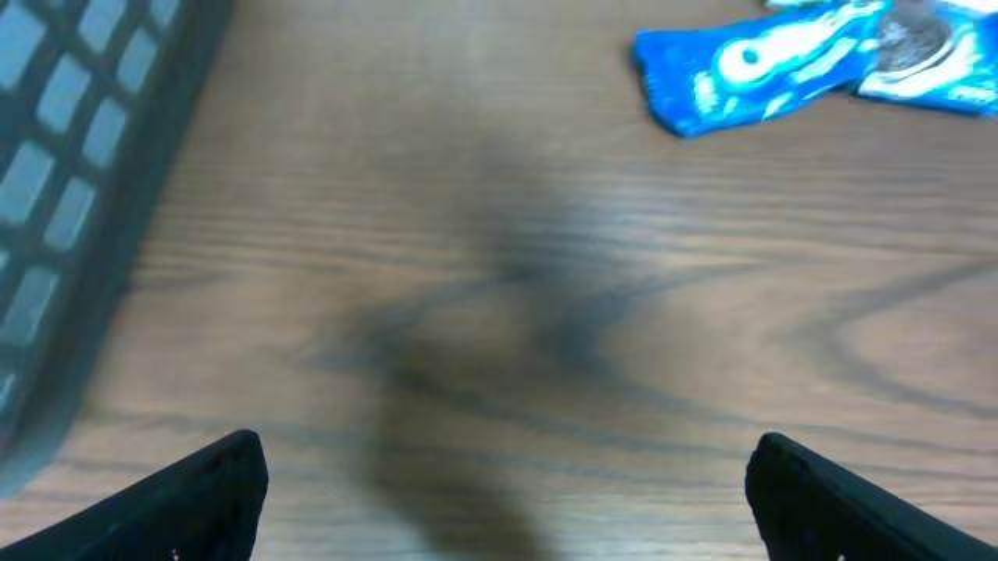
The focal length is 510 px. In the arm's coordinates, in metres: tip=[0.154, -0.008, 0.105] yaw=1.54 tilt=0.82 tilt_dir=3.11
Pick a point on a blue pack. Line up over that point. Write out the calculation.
Blue pack: at (736, 75)
Where the gripper would land: (499, 466)
Offset right in the picture ~ 0.111 m
Offset up in the picture ~ 0.175 m
Picture right, in the arm's axes = (cos(yaw), sin(yaw)) = (cos(1.54), sin(1.54)) = (0.031, 1.000)
Picture up, in the arm's axes = (-sin(yaw), cos(yaw)) = (-1.000, 0.031)
Move = offset right * picture right + offset up * picture up = 0.111 * (0.031, 1.000) + 0.175 * (-1.000, 0.031) = (-0.172, 0.116) m
New position = tip + move = (0.154, -0.008) + (-0.172, 0.116) = (-0.018, 0.108) m
Length of the move = sqrt((-0.172)**2 + 0.116**2) = 0.207 m
Lined up before the move (within 0.02 m)? 0.207 >= 0.02, so no
